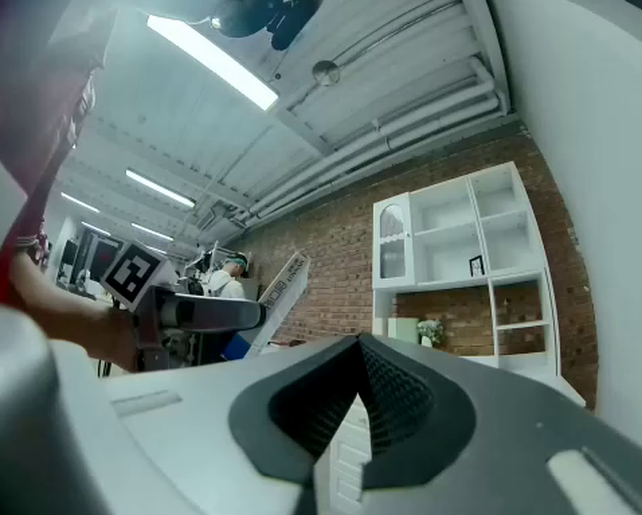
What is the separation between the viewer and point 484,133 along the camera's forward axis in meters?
1.179

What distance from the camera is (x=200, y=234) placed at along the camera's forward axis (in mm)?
5051

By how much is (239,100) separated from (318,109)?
2.722ft

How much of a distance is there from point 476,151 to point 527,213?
85.6 cm

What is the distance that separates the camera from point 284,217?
3179 mm

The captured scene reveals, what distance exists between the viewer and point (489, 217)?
844 mm

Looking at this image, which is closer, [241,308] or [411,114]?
[241,308]

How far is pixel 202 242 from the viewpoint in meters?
5.406

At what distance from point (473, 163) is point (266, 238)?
119.99 inches

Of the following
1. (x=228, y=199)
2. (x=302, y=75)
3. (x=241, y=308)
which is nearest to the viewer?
(x=241, y=308)

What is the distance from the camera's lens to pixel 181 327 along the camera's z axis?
0.579 feet

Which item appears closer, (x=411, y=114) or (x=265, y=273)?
(x=411, y=114)

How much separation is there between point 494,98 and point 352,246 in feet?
5.770

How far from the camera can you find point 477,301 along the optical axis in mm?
1035

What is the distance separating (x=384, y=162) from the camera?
1839 millimetres

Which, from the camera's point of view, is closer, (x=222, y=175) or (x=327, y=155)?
(x=327, y=155)

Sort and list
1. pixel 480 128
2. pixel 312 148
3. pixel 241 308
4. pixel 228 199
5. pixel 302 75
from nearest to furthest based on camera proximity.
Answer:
pixel 241 308 < pixel 480 128 < pixel 302 75 < pixel 312 148 < pixel 228 199

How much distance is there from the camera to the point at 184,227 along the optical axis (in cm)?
497.7

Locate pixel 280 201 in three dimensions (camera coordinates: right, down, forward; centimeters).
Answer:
(-57.9, -76.8, 276.8)

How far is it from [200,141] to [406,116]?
2.523 meters

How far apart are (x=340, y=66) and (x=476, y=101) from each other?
1.141 meters

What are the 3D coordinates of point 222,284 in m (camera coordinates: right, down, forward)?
(-0.712, 0.196, 1.444)

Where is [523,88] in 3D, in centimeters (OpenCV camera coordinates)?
(133.0, -116.9, 67.8)
